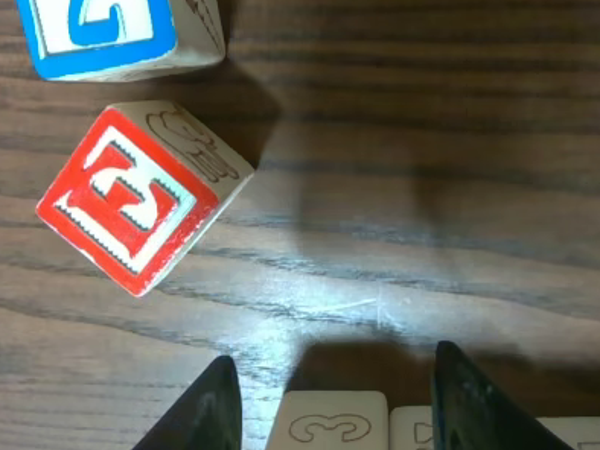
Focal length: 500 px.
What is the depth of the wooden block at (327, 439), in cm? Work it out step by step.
Actual size ≈ 2.8 cm
Opposite edges: (270, 439), (387, 439)
Size in pixels = 387 − 270 = 117 px
Depth = focal length × actual size ÷ size in pixels = 500 × 2.8 ÷ 117 = 12.0 cm
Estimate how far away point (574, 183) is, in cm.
11.7
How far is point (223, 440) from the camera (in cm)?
8.1
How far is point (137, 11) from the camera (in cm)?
9.1
